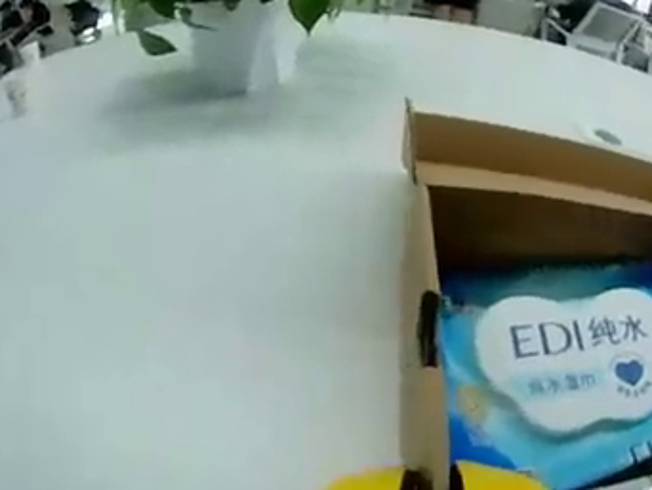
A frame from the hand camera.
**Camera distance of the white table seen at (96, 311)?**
approximately 0.244 metres

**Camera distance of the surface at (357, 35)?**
approximately 0.706 metres

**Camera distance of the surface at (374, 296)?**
approximately 0.241 metres

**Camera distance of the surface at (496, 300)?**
approximately 0.187 metres

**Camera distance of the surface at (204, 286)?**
approximately 0.254 metres

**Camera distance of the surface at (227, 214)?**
approximately 0.307 metres

